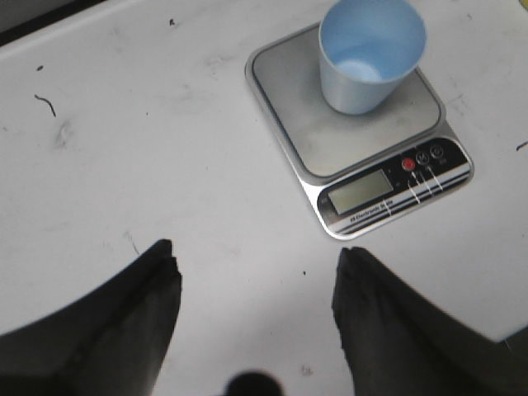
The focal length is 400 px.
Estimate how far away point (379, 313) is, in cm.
9.2
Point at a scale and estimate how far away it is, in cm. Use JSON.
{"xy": [369, 168], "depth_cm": 36.4}
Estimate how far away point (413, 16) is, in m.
0.29
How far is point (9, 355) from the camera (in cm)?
6.3
